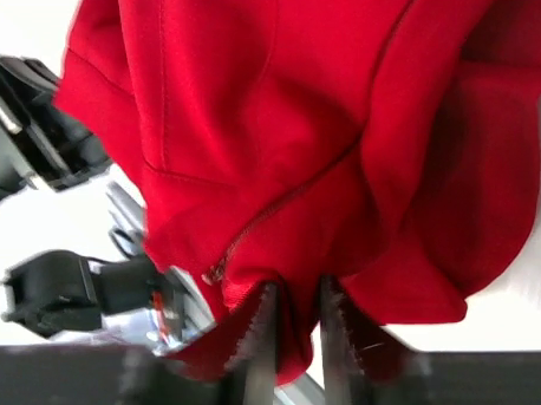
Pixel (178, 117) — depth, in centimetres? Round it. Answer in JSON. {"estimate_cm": 18}
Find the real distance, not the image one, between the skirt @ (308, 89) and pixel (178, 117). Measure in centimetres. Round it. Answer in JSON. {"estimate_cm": 5}
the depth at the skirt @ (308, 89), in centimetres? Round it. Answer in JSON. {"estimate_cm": 17}
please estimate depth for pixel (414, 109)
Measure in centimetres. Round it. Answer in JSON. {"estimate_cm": 15}
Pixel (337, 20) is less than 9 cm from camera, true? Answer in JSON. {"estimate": false}
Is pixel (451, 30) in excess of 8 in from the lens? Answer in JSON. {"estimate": false}
